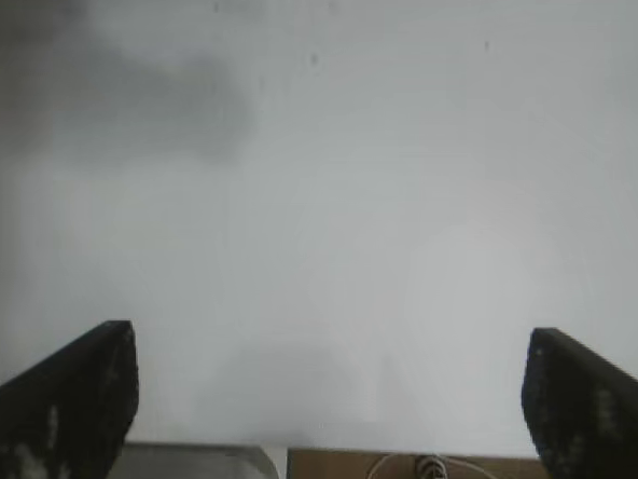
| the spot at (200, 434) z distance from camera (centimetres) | 37.6 |
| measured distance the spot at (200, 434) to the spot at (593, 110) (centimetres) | 33.4 |
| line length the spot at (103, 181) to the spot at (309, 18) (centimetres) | 16.9 |
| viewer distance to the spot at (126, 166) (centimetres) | 35.9 |
